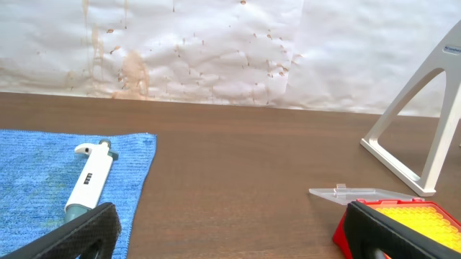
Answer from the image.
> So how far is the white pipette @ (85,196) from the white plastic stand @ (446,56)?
55.2 centimeters.
